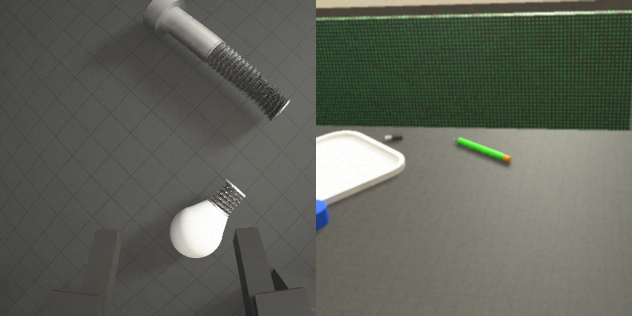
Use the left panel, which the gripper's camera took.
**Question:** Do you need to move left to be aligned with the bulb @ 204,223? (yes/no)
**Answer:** No.

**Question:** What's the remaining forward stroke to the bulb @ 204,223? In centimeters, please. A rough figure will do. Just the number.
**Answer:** 2

